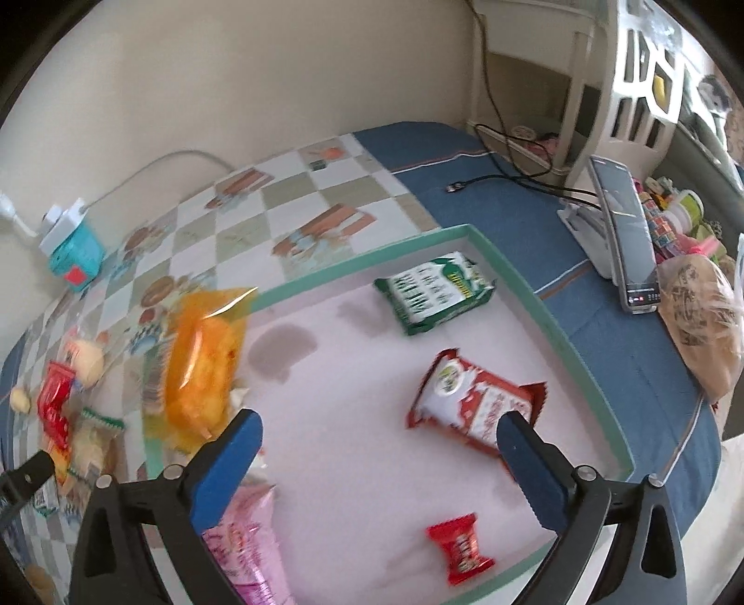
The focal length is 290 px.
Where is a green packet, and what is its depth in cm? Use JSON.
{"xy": [435, 291], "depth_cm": 19.0}
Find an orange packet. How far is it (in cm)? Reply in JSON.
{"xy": [205, 359], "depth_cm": 14.3}
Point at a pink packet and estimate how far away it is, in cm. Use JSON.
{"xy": [251, 549], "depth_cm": 10.6}
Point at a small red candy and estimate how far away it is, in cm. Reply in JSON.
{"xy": [461, 549], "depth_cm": 11.6}
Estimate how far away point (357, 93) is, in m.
0.344
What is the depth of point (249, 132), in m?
0.327
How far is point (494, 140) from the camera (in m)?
0.373
